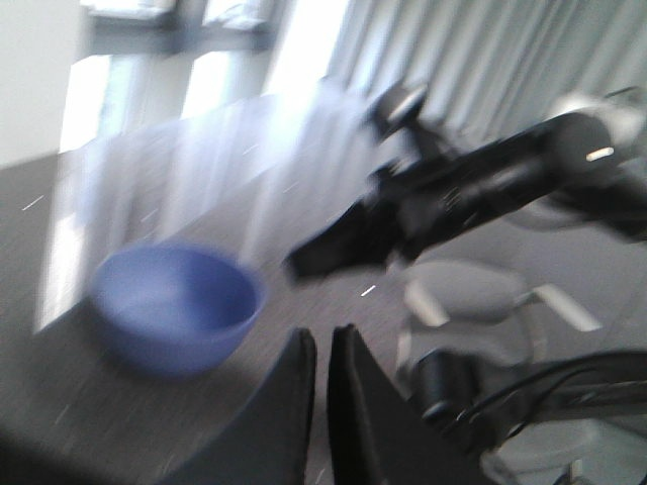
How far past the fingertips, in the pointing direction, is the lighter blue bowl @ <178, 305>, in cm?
approximately 34.3 centimeters
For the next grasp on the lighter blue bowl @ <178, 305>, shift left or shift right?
left
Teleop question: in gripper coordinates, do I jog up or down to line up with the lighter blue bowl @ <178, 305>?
down
